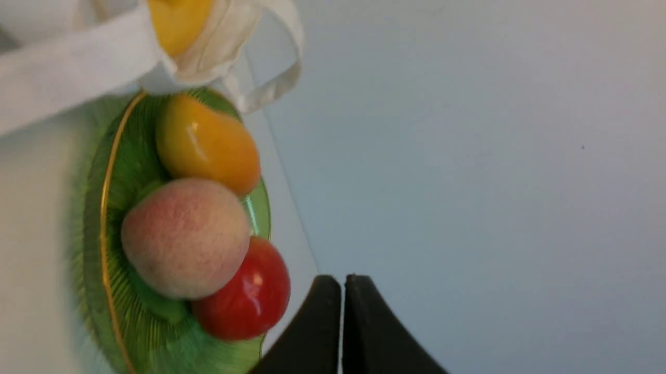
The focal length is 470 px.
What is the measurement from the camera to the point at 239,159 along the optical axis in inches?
14.39

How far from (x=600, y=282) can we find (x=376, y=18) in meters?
0.436

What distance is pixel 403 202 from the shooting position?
0.599 m

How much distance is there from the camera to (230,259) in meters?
0.302

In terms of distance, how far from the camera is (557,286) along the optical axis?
0.619 metres

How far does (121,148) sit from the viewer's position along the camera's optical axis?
0.299 m

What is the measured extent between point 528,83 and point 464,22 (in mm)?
96

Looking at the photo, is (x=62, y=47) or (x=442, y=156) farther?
(x=442, y=156)

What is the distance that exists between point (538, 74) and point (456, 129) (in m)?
0.102

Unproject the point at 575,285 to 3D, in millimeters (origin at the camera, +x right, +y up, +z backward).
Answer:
(312, -121, -614)

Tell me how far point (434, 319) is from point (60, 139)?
21.52 inches

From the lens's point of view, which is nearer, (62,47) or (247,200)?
(62,47)

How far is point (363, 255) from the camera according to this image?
646mm

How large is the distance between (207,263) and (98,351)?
7.7cm

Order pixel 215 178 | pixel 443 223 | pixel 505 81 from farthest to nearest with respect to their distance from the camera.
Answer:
pixel 443 223 → pixel 505 81 → pixel 215 178

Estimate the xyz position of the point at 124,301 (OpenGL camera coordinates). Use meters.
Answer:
(-0.132, -0.068, -0.295)

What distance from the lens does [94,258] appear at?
0.789ft

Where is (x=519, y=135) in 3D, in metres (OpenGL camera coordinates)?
(0.209, 0.065, -0.533)

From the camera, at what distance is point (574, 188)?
0.552 meters

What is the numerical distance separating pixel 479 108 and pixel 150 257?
1.281 feet

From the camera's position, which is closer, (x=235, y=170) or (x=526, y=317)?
(x=235, y=170)

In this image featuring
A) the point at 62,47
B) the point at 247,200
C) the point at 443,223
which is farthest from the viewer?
the point at 443,223

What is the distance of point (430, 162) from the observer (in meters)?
0.567
